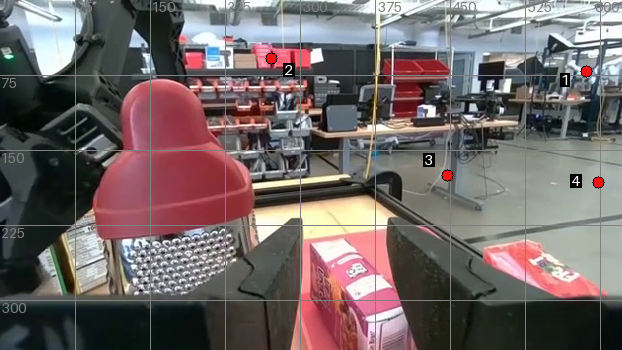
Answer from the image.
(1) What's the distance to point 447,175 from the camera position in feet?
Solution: roughly 11.6 ft
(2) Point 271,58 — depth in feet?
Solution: roughly 7.0 ft
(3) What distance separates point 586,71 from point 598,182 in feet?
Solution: roughly 9.0 ft
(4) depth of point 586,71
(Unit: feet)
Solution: roughly 16.2 ft
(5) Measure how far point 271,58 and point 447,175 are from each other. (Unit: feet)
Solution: roughly 7.9 ft
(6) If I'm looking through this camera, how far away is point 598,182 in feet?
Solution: roughly 10.8 ft
